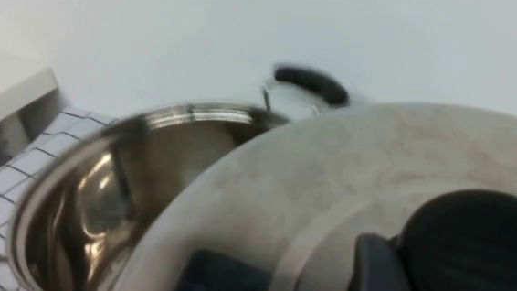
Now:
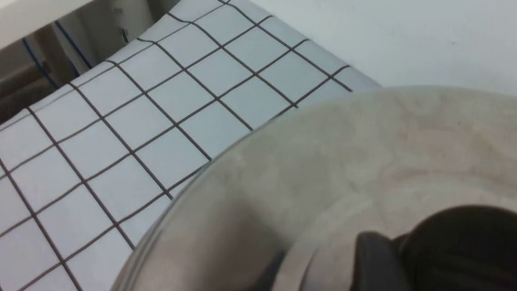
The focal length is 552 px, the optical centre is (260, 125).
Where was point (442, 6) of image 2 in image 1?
[205, 77]
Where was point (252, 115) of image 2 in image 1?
hidden
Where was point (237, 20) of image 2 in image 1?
[94, 125]
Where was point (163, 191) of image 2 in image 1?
hidden
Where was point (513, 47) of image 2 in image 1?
[242, 88]
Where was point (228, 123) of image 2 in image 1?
hidden
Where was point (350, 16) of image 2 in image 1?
[163, 101]
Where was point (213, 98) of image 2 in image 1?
hidden
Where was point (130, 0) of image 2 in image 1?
[12, 131]
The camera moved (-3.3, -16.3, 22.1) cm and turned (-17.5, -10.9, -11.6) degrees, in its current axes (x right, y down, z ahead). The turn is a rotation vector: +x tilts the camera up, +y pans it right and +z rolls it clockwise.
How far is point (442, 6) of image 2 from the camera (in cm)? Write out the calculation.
Same point in image 1: (205, 77)
Lens distortion: small
With the camera's turn undone = (205, 77) rotated by (17.5, 10.9, 11.6) degrees = (340, -103)
Disparity in y = -103 - 6 = -109 px
Pixels from centre = -103 - 125 = -228 px
Depth = (focal length · move down - pixels from centre · move ahead) / disparity = (552 · (-16.3) - (-228) · 22.1) / (-109) = (-8997.6 - (-5038.8)) / (-109) = -3958.8 / (-109) = 36.3 cm
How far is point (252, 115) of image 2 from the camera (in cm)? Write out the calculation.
Same point in image 1: hidden, so can't triangulate
Depth by eye ≈ 44.3 cm
